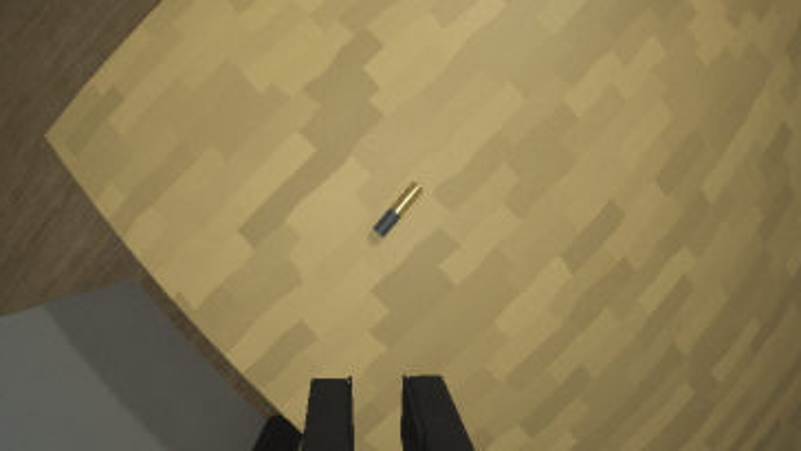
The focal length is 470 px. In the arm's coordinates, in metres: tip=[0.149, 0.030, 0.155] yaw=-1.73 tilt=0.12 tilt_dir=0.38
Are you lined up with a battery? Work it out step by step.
Battery: pixel (399, 210)
Where the gripper would land: (374, 296)
Error right in the image ~ 0.017 m
Error up in the image ~ 0.063 m
Image right, in the arm's axes = (cos(yaw), sin(yaw)) = (cos(-1.73), sin(-1.73)) = (-0.159, -0.987)
Image up, in the arm's axes = (-sin(yaw), cos(yaw)) = (0.987, -0.159)
Move = error right * image right + error up * image up = 0.017 * (-0.159, -0.987) + 0.063 * (0.987, -0.159) = (0.059, -0.027) m
Target = tip + move = (0.149, 0.030) + (0.059, -0.027) = (0.208, 0.003) m
Length of the move = sqrt(0.059**2 + (-0.027)**2) = 0.065 m
Lined up (within 0.02 m)? 0.065 >= 0.02, so no
